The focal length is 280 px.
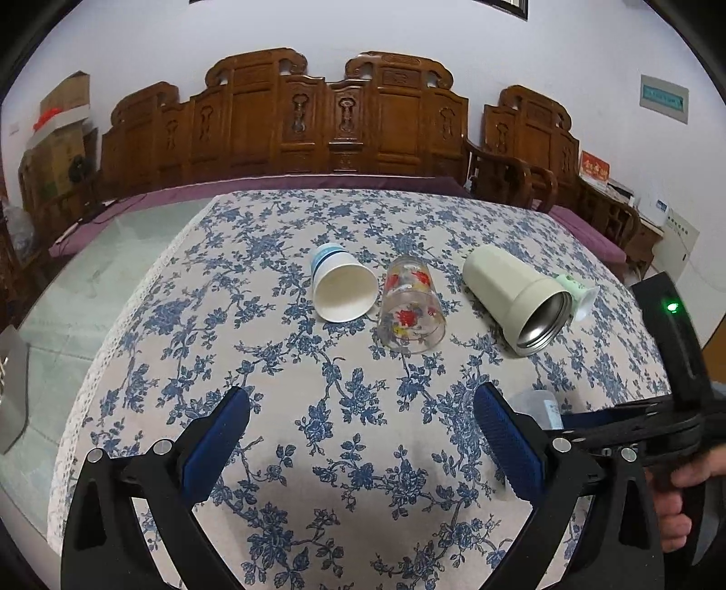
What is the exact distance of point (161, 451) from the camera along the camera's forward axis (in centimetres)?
6.0

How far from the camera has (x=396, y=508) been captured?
166 mm

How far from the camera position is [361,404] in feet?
0.770

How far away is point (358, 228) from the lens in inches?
19.29

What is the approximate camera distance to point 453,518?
0.517 ft

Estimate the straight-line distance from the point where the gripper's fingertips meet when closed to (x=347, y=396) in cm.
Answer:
11.9

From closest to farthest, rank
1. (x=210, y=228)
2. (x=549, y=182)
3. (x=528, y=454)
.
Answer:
(x=528, y=454) < (x=210, y=228) < (x=549, y=182)

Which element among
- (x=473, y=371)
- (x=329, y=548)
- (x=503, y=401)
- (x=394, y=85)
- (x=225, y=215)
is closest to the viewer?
(x=503, y=401)

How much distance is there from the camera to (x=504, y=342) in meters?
0.301

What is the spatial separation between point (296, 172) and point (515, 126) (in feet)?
3.877

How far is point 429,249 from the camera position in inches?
17.74

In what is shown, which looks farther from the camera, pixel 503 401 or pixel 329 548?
pixel 329 548

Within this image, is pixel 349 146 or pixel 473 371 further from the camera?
pixel 349 146

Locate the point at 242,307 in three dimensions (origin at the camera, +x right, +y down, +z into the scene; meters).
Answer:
(-0.146, -0.001, 0.317)

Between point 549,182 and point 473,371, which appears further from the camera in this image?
point 549,182

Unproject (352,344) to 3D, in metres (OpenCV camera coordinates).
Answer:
(-0.011, 0.037, 0.286)

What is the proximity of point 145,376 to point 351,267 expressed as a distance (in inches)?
9.97

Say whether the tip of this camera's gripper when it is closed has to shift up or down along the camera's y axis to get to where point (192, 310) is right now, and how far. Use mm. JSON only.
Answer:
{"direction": "up", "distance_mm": 33}

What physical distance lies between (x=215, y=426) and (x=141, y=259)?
0.498 m

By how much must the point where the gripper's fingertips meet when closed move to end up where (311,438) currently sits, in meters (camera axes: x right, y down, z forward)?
(-0.042, 0.071, 0.077)

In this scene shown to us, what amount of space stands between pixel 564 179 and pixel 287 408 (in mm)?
1828

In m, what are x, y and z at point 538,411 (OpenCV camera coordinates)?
(0.138, 0.081, 0.177)

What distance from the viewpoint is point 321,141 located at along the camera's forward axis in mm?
1122

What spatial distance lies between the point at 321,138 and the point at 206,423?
133.6cm

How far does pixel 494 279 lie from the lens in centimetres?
29.4

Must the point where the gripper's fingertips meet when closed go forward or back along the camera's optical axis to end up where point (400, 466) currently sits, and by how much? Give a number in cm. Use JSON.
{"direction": "forward", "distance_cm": 6.2}

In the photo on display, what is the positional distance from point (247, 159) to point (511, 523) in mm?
1478
